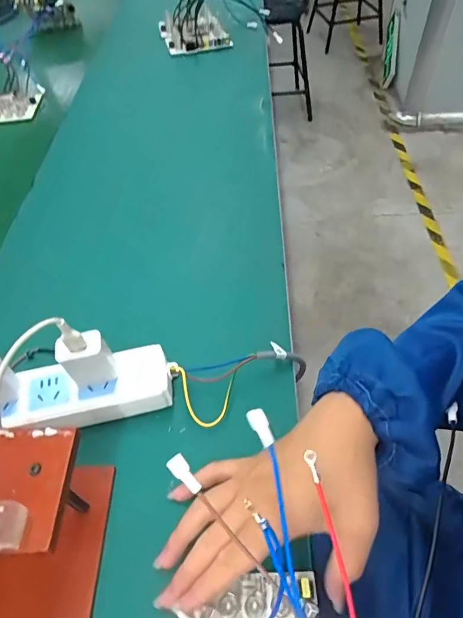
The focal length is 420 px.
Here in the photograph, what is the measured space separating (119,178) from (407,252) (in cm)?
107.2

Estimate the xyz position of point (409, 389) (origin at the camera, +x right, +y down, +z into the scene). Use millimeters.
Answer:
(114, 52, 265)

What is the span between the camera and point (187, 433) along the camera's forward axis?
359 mm

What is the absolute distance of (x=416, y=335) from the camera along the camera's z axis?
33.9cm

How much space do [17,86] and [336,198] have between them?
1.229 m

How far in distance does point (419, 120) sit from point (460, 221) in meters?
0.710

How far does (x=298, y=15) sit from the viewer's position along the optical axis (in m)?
1.708

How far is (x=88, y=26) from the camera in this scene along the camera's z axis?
66.67 inches

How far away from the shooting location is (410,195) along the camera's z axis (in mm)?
1674

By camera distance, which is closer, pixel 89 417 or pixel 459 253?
pixel 89 417

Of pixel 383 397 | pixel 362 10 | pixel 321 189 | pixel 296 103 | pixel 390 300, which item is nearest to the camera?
pixel 383 397

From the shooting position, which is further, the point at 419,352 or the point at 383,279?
the point at 383,279

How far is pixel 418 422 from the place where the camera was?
26.5 centimetres

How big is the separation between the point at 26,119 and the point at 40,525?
0.729m

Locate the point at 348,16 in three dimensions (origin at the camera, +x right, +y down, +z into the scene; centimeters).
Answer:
(64.1, -159.3, 238.5)

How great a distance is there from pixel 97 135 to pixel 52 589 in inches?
27.45

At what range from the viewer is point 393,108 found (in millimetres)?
2057

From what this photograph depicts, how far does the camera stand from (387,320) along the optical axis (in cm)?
135.9

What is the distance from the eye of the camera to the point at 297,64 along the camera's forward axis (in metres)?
2.004

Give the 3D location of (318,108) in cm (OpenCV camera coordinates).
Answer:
(41.1, -94.4, 203.2)

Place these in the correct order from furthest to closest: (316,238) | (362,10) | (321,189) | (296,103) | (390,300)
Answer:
(362,10) > (296,103) > (321,189) > (316,238) > (390,300)

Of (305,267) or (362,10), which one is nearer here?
(305,267)

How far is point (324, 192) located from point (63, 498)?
65.76 inches
